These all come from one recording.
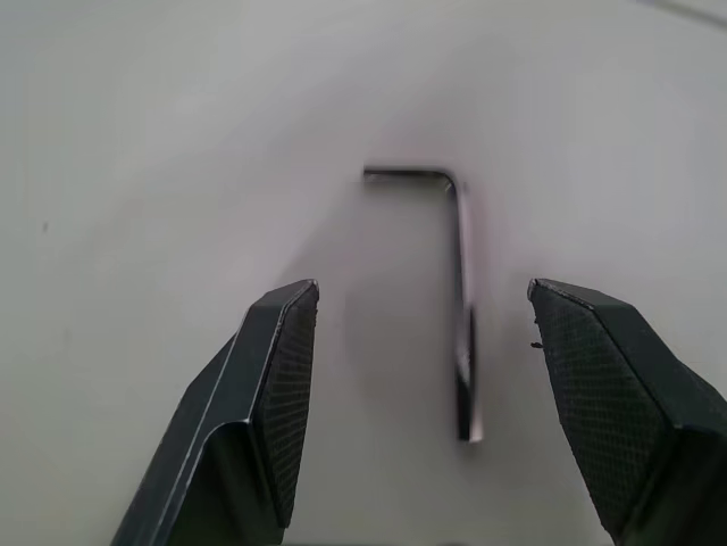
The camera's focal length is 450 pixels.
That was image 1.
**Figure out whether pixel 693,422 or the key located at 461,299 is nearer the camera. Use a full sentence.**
Of the key located at 461,299 and pixel 693,422, the camera is closer to pixel 693,422.

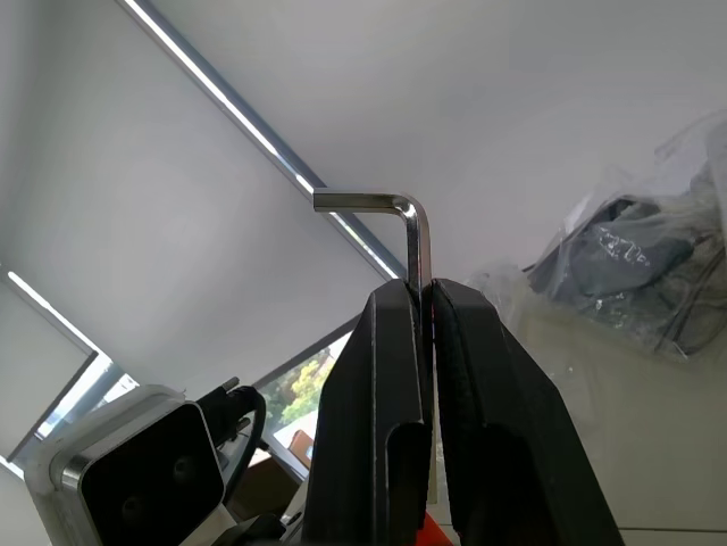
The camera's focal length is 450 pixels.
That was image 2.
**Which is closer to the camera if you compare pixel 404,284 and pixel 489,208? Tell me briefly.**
Depth-wise, of pixel 404,284 and pixel 489,208, the nearer is pixel 404,284.

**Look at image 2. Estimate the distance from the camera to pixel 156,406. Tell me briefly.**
The distance from the camera to pixel 156,406 is 142 millimetres.

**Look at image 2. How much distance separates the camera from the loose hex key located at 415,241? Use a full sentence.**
The camera is separated from the loose hex key located at 415,241 by 99 millimetres.

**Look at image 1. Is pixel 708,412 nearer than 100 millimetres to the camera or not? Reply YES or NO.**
YES

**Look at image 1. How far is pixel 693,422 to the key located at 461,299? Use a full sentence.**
The distance from pixel 693,422 to the key located at 461,299 is 56 millimetres.

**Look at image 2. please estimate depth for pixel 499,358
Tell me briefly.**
The camera is separated from pixel 499,358 by 68 millimetres.

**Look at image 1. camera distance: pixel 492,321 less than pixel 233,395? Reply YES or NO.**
NO

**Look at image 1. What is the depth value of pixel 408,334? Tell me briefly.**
The z-distance from the camera to pixel 408,334 is 105 millimetres.

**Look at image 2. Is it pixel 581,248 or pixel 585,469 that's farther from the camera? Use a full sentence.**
Comparing how far pixel 581,248 and pixel 585,469 are from the camera, the farther is pixel 581,248.

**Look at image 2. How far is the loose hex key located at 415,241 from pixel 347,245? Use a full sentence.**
Taking depth into account, the loose hex key located at 415,241 and pixel 347,245 are 890 millimetres apart.

